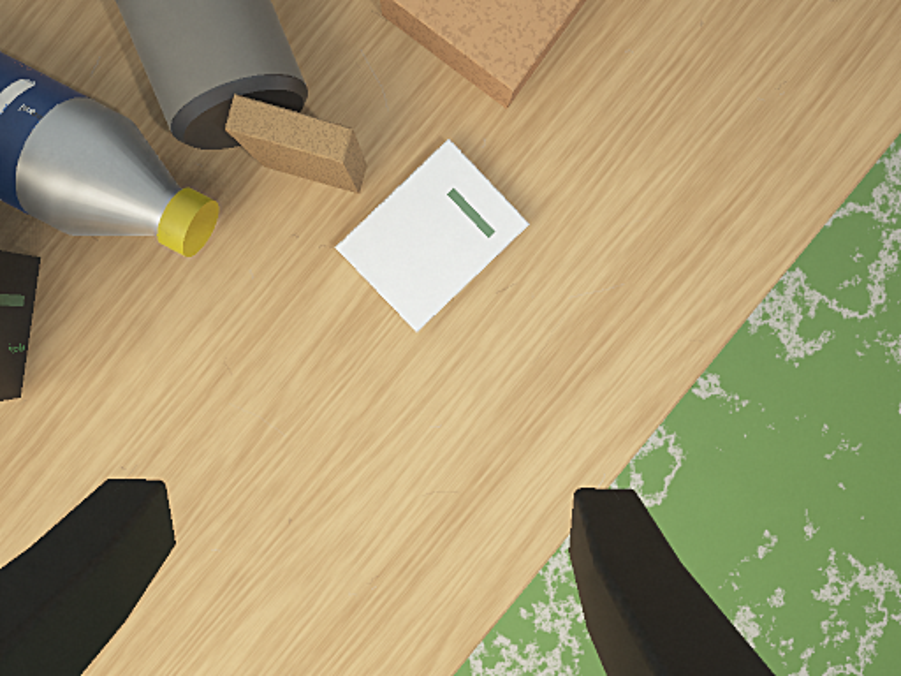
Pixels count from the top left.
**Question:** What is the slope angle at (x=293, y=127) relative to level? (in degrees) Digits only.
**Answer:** 0

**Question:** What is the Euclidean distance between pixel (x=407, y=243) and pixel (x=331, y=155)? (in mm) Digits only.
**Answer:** 69

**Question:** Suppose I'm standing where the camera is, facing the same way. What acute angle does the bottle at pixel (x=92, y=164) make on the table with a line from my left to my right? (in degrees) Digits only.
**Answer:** 27

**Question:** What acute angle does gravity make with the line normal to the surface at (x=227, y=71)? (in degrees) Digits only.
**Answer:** 10

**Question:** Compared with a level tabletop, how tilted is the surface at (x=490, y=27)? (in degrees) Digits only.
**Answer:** 0

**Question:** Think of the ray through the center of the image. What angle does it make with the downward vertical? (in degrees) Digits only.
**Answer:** 2

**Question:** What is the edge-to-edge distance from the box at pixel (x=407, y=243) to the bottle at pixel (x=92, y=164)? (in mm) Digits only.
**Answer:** 58

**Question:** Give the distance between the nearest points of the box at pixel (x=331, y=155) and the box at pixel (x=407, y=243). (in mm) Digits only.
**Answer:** 13

